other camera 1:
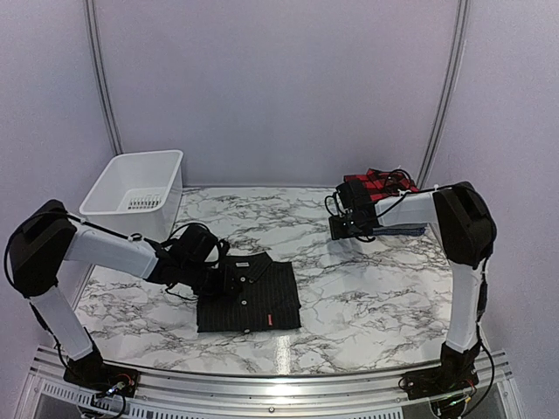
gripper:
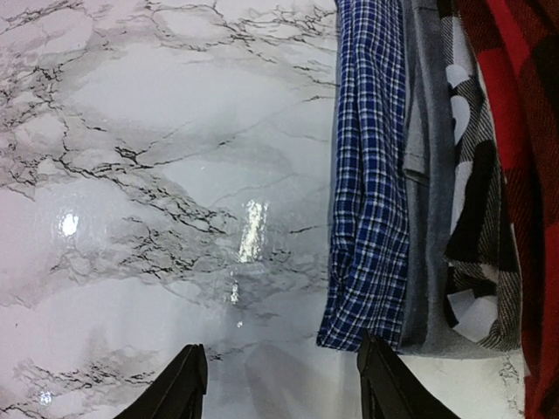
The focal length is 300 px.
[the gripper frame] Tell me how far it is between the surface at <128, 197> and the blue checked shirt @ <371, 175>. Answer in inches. 4.2 inches
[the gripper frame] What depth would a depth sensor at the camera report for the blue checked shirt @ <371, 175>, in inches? 4.2 inches
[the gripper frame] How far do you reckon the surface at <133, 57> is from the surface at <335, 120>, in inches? 4.8 inches
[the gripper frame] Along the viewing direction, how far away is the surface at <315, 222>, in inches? 5.2 inches
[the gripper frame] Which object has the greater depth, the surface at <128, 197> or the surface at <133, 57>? the surface at <133, 57>
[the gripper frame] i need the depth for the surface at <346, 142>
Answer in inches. 4.7 inches
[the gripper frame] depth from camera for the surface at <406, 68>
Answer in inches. 5.0 inches
